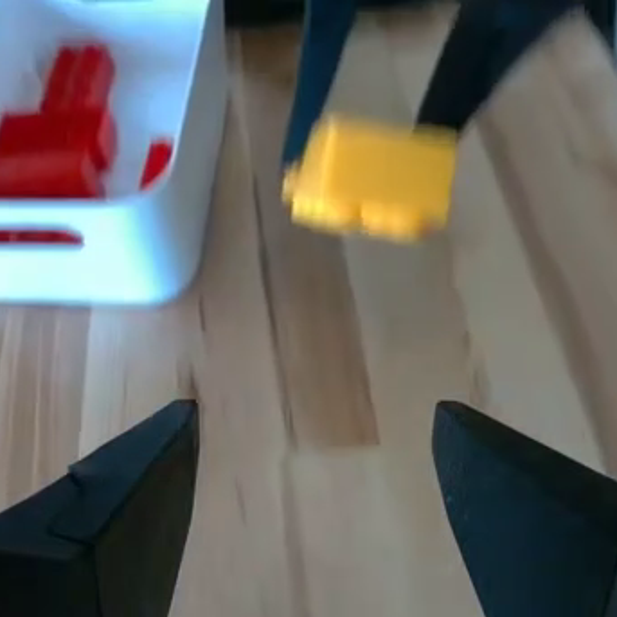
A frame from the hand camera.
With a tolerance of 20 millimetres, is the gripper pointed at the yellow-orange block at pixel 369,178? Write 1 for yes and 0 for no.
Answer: 0
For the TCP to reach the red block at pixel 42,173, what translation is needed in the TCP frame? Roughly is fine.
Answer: 130 millimetres left, 29 millimetres up, 212 millimetres forward.
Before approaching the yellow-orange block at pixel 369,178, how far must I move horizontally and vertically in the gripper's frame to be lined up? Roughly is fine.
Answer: 16 millimetres right, 40 millimetres up.
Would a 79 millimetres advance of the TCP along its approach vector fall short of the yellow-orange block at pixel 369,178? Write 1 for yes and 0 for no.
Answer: 0
